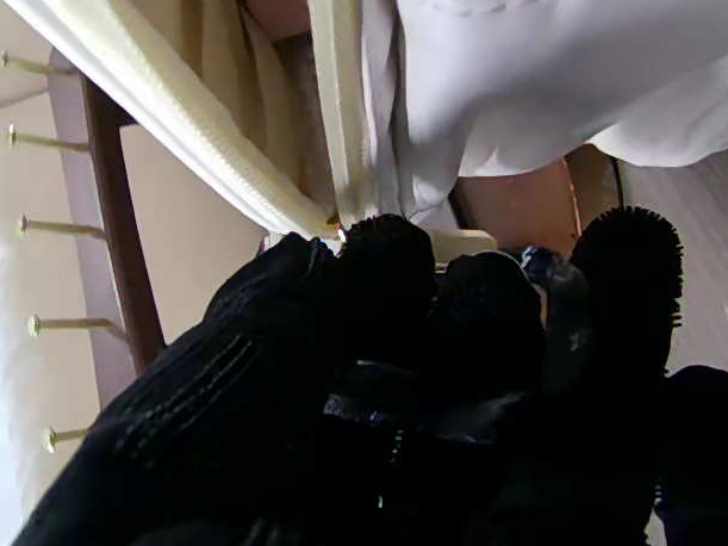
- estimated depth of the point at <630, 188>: 18.0 cm
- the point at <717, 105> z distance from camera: 11.2 cm
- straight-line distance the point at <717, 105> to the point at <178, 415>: 10.1 cm
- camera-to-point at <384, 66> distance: 8.9 cm
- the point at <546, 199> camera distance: 19.3 cm
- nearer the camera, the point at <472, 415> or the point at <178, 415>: the point at <178, 415>
